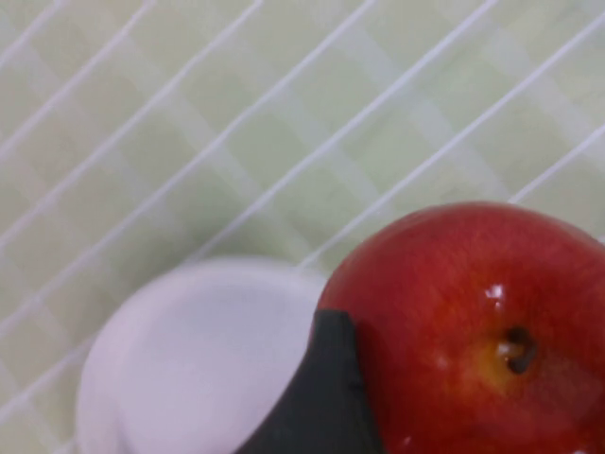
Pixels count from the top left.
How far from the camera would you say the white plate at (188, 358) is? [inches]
12.3
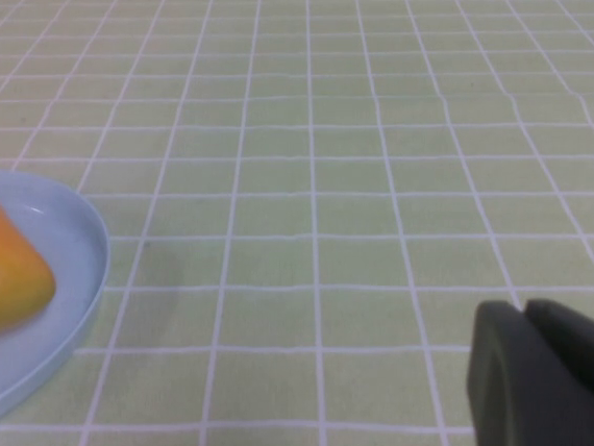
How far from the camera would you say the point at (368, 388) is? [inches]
10.8
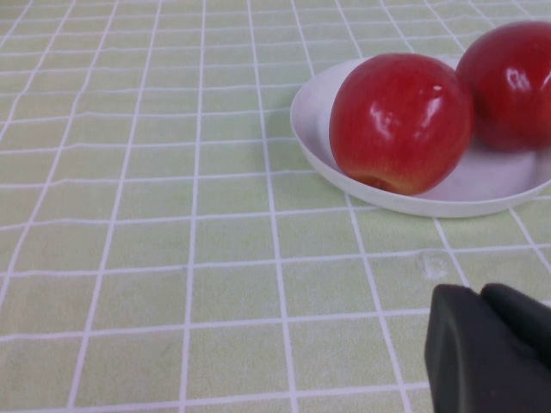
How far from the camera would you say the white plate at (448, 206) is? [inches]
11.6
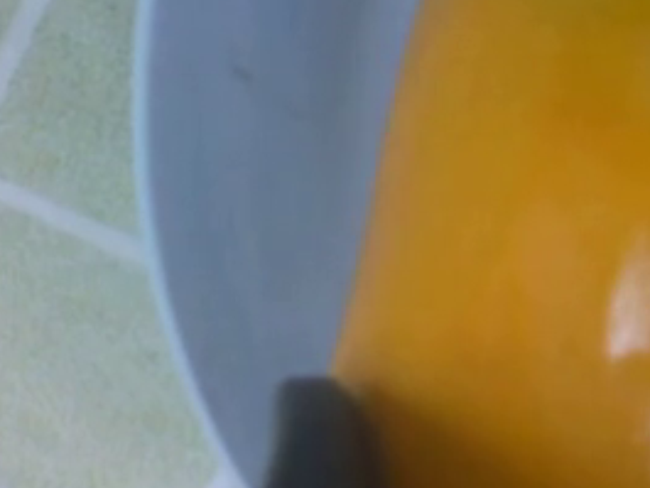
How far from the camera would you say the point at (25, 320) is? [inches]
7.5
